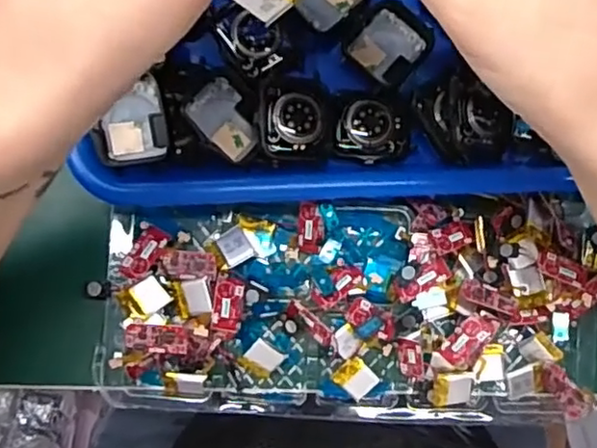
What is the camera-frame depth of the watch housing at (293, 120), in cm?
30.9
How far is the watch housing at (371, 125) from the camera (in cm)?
32.0
